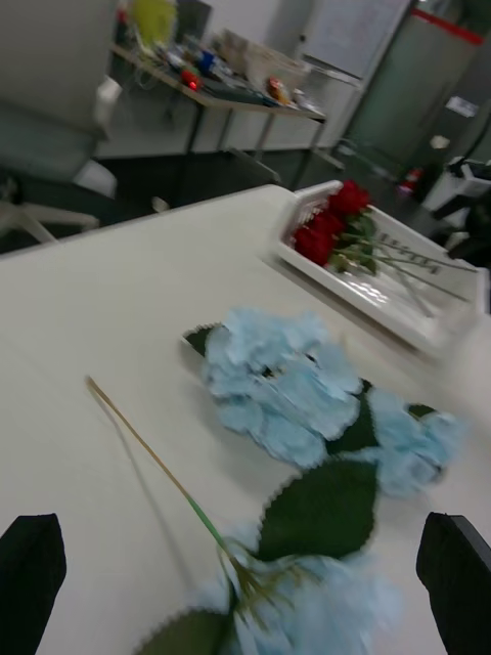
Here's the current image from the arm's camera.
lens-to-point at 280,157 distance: 426.7 centimeters
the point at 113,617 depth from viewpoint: 26.0 centimeters
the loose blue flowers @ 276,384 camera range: 37.5 centimeters
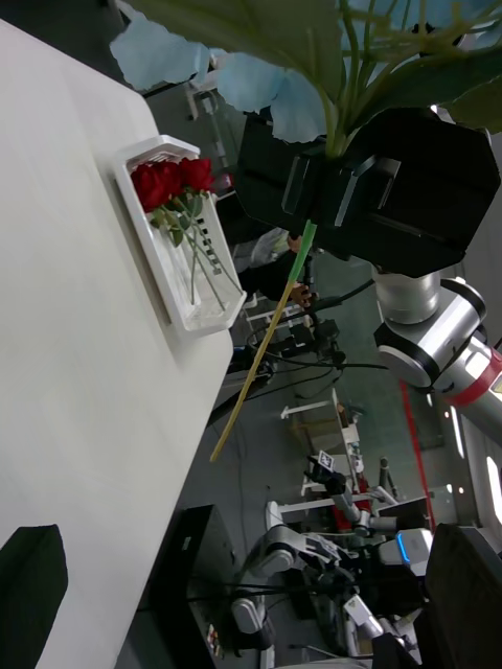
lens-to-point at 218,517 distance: 218.5 centimeters
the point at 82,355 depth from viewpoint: 52.3 centimeters
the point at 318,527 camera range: 509.7 centimeters
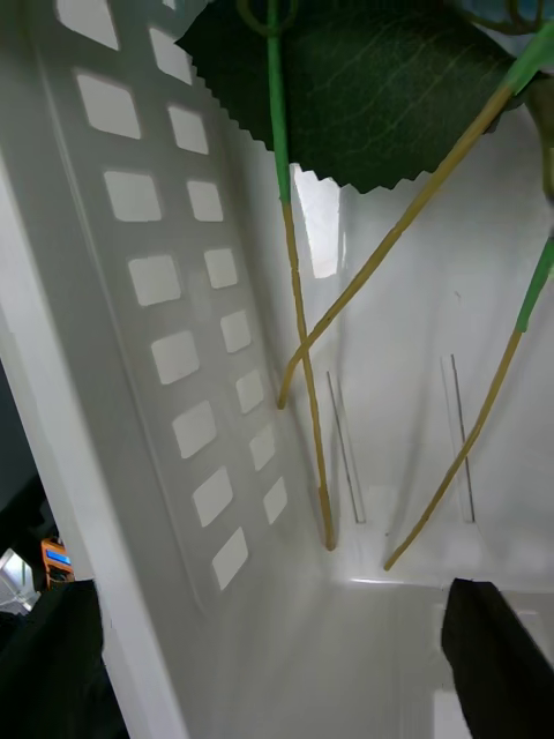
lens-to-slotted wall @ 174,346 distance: 14.7 centimeters
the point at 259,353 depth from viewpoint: 19.4 centimeters
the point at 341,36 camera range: 11.1 centimeters
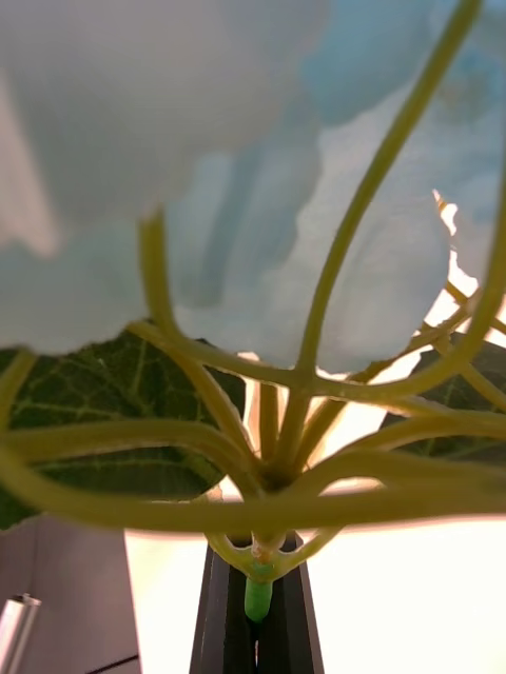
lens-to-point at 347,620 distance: 34.4 centimeters
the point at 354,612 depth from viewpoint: 34.5 centimeters
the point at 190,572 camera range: 48.7 centimeters
